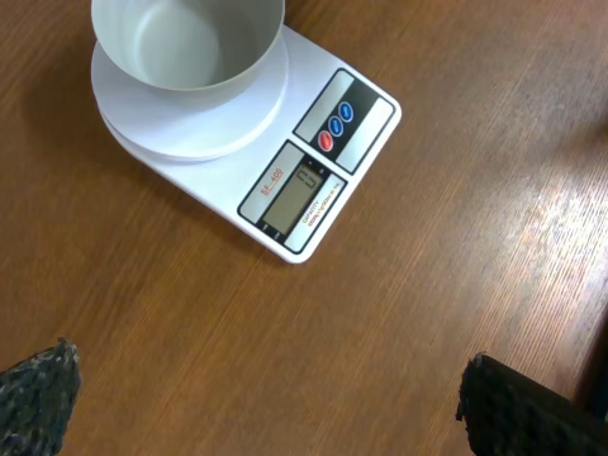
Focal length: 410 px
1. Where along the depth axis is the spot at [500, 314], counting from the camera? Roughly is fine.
0.32 m.
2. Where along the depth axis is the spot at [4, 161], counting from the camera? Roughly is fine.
0.30 m.
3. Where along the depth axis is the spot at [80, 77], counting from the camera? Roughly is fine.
0.32 m.
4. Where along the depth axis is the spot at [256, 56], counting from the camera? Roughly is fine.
0.28 m.
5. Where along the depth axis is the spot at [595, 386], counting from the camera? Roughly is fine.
0.31 m.
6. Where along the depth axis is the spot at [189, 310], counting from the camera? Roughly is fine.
0.30 m.
